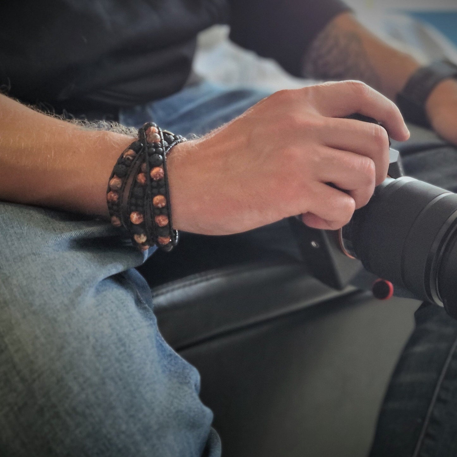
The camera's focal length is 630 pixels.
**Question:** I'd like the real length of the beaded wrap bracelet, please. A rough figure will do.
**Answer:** about 66 mm

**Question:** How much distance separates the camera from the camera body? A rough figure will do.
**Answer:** about 381 mm

